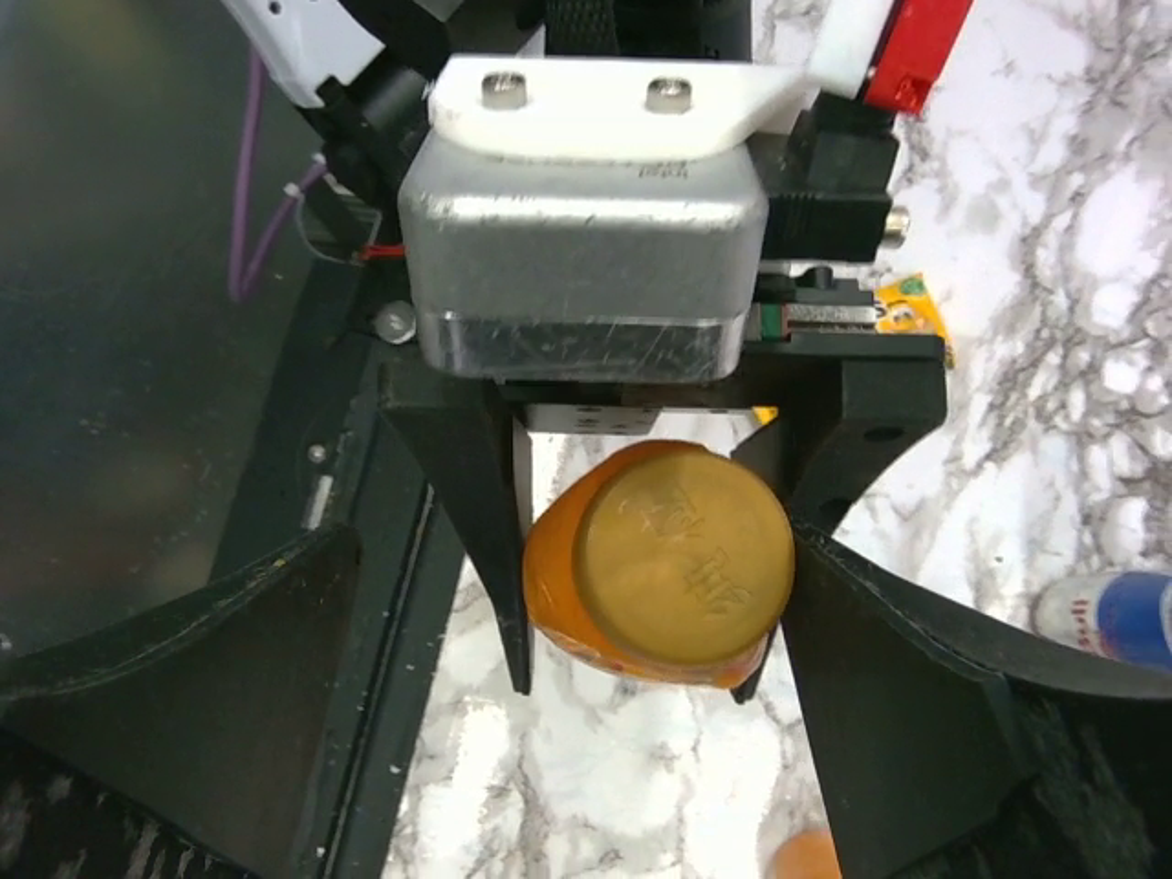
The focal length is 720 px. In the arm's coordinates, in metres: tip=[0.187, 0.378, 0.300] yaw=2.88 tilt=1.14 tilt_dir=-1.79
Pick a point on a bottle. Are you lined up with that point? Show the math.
Bottle: at (661, 559)
Where the gripper would land if lowered vertically: (565, 542)
Error right in the image ≈ 0.020 m
Error up in the image ≈ -0.007 m
Image right, in the arm's axes = (cos(yaw), sin(yaw)) = (cos(2.88), sin(2.88)) = (-0.966, 0.259)
Image up, in the arm's axes = (-sin(yaw), cos(yaw)) = (-0.259, -0.966)
Move = error right × image right + error up × image up = 0.020 × (-0.966, 0.259) + (-0.007) × (-0.259, -0.966) = (-0.018, 0.012) m
New position = tip + move = (0.187, 0.378) + (-0.018, 0.012) = (0.169, 0.390) m
Length of the move = √((-0.018)² + 0.012²) = 0.022 m
Lined up (within 0.02 m)? 0.022 ≥ 0.02, so no
